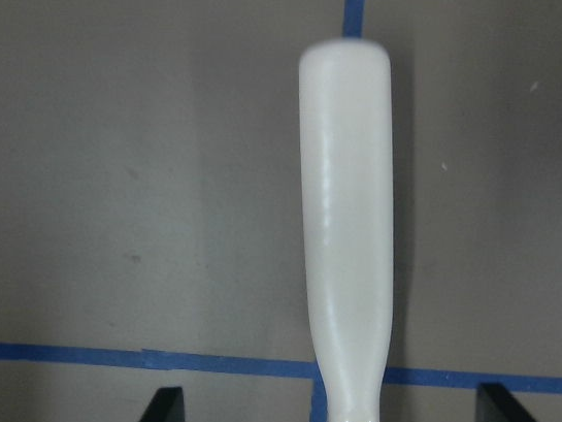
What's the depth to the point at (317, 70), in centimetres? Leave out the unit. 20.0
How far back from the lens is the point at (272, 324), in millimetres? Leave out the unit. 270
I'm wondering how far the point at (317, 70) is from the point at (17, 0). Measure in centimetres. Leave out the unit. 17.0
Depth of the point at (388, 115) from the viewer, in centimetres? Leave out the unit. 20.5
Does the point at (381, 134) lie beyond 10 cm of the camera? Yes.
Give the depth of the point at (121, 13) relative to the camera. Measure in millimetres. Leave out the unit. 252
